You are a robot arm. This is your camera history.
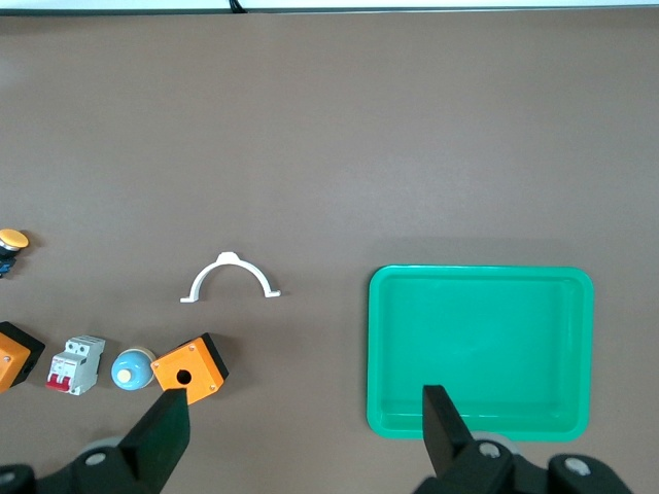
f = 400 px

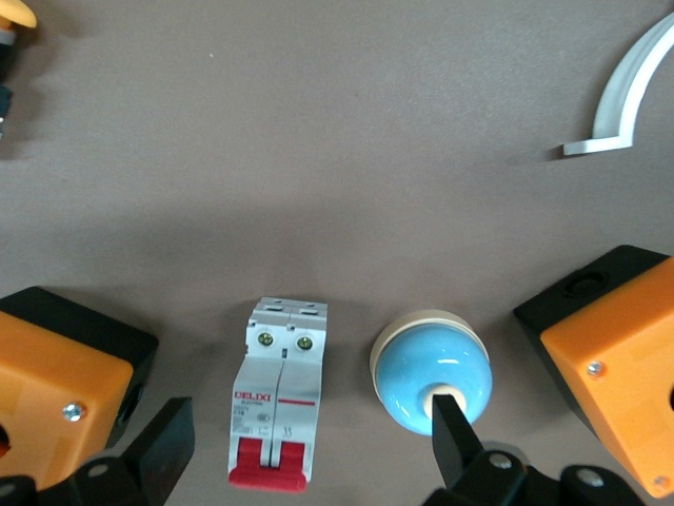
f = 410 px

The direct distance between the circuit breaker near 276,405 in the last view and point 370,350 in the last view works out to 7.7 centimeters.
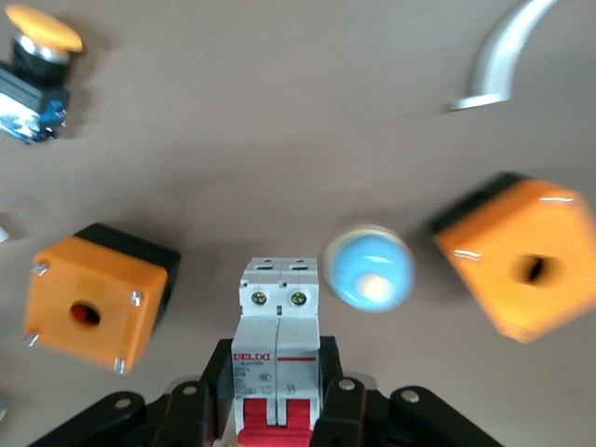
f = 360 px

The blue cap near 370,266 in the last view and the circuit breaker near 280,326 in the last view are 11.2 centimeters apart.
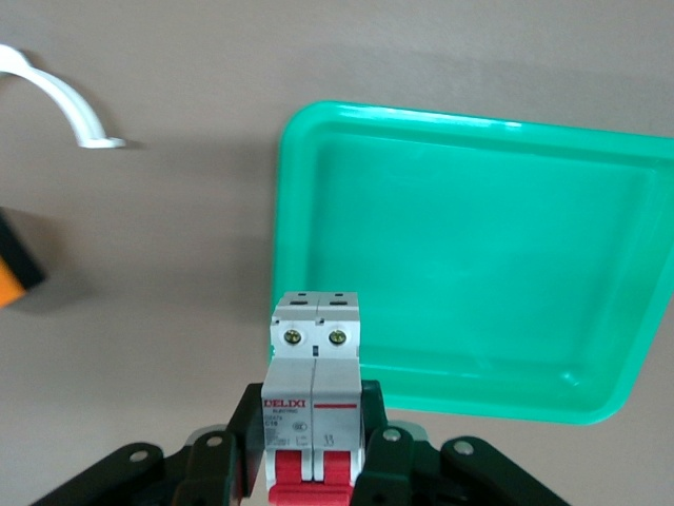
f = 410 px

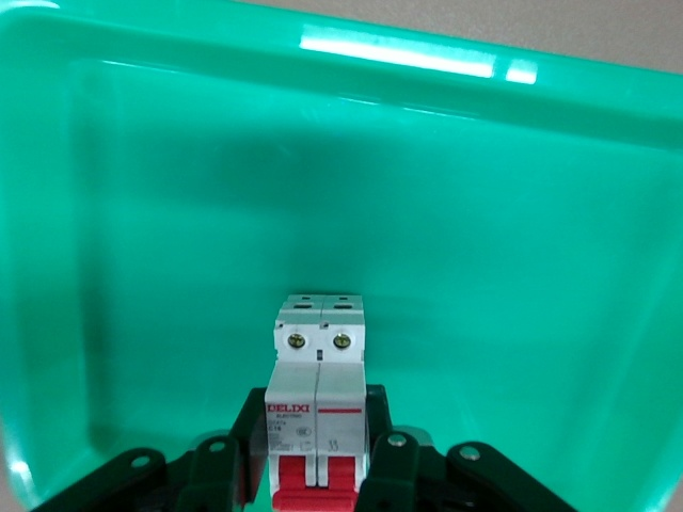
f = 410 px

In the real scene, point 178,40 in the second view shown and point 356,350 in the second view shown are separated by 18.2 centimeters, point to point.
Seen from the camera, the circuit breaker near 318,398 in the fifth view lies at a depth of 14.3 centimeters.
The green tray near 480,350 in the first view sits 61.6 centimeters from the camera.
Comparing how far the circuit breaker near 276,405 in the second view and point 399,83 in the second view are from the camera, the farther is point 399,83 in the second view.
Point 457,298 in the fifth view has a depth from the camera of 20.2 centimeters.
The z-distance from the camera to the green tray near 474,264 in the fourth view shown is 36.1 centimeters.
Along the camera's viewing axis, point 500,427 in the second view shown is 23.9 centimeters out.
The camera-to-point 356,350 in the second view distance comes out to 22.9 centimeters.
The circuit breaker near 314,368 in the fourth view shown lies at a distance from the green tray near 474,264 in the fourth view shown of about 24.4 centimeters.
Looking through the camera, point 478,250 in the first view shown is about 60.9 centimeters away.
